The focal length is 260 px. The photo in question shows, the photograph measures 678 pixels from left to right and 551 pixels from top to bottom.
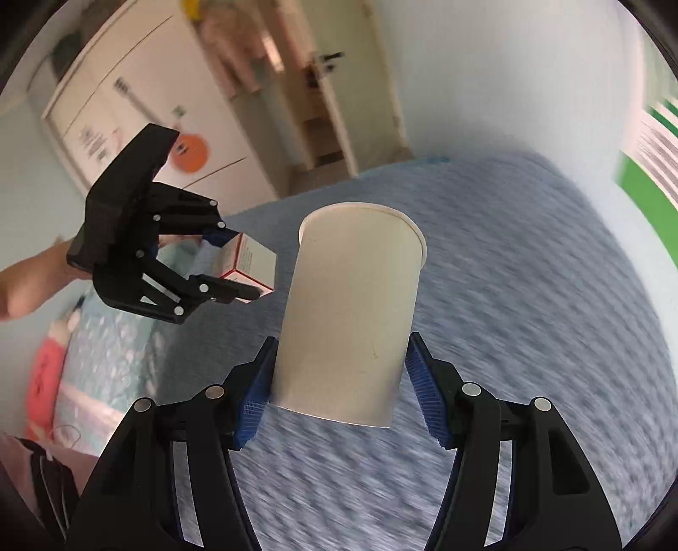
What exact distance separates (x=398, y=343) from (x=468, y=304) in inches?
6.74

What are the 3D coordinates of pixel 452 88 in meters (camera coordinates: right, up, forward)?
(0.374, 0.642, 0.654)

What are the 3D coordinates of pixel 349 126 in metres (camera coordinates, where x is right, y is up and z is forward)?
(0.044, 0.878, 1.339)

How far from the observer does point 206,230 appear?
225 mm

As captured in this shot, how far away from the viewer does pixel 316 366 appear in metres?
0.09

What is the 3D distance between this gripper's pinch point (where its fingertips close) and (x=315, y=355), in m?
0.04

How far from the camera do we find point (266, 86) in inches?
58.74

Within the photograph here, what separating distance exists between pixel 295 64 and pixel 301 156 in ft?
5.07

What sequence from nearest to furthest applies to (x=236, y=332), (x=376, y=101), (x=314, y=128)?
(x=236, y=332) < (x=376, y=101) < (x=314, y=128)

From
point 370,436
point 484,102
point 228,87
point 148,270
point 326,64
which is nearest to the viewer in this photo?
point 148,270

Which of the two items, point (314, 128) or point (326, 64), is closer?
point (326, 64)

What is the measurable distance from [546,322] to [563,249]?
0.366 ft

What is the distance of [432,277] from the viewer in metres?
0.27

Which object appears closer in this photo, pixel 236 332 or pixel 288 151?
pixel 236 332

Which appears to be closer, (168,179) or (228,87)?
(228,87)

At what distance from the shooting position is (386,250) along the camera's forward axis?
10.5cm

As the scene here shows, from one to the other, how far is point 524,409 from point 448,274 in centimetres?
21.3

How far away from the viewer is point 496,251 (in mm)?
264

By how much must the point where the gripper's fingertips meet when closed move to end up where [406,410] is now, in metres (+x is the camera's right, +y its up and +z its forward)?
(0.053, -0.076, 0.067)

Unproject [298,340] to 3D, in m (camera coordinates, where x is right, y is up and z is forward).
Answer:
(-0.017, -0.024, 0.098)

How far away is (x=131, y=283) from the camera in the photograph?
15.1 centimetres

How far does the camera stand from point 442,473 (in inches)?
6.02

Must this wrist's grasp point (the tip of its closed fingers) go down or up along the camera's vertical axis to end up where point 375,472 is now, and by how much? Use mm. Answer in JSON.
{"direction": "down", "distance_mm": 123}

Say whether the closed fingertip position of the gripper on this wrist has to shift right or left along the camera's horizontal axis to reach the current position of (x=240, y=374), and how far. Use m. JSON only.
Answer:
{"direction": "left", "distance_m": 0.038}

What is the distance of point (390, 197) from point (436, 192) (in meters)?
0.07

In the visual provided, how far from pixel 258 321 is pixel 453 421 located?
270 mm

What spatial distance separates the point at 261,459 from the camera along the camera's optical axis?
0.20m
